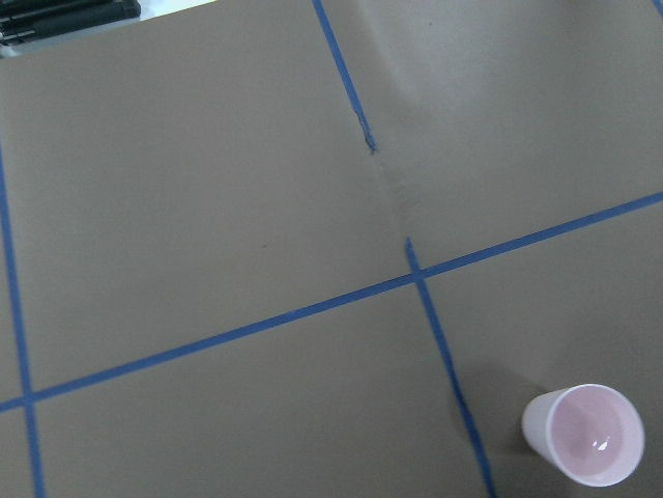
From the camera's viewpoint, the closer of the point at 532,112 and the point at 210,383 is the point at 210,383.
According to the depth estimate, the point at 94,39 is 566mm from the camera.
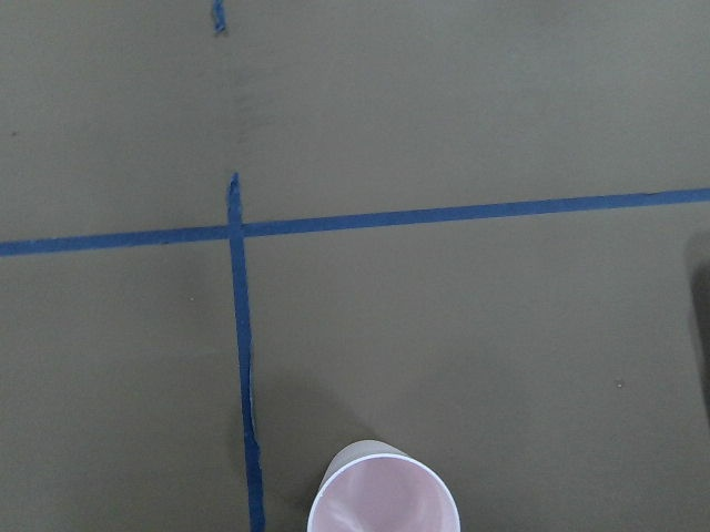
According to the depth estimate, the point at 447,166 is 366mm from the camera.
